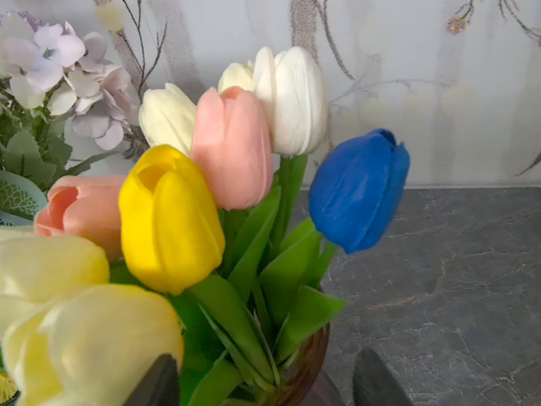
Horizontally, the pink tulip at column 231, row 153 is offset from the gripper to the left.
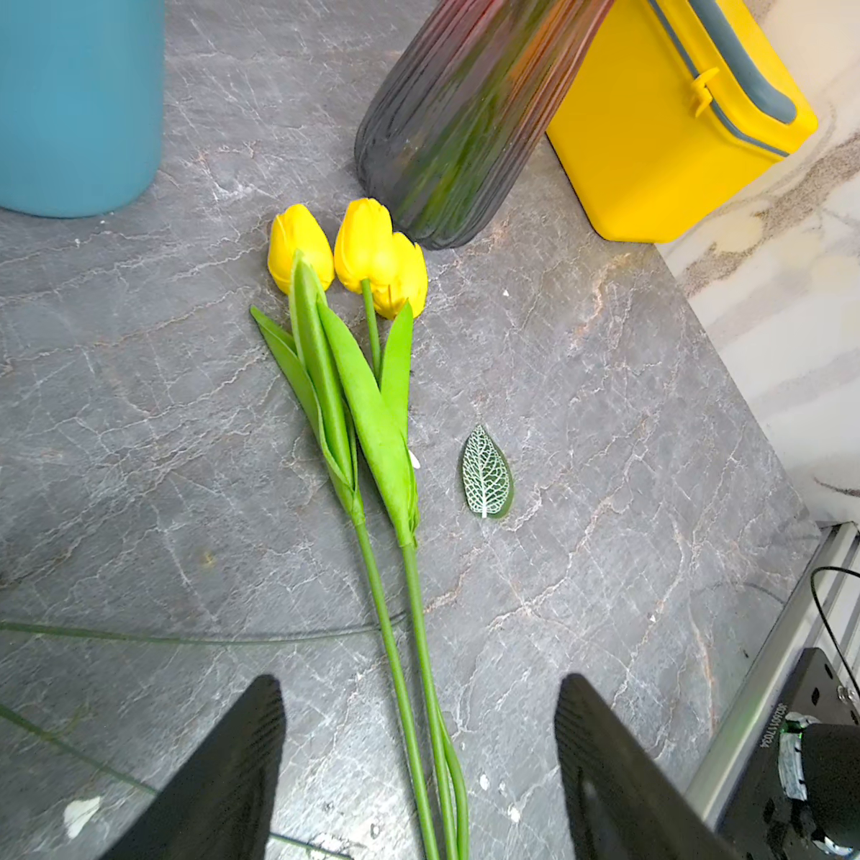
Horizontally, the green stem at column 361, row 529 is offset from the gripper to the left.
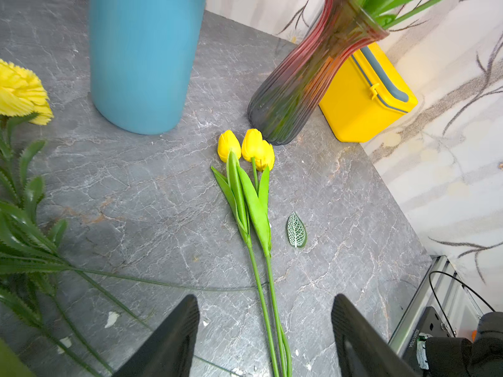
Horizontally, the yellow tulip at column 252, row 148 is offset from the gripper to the left.
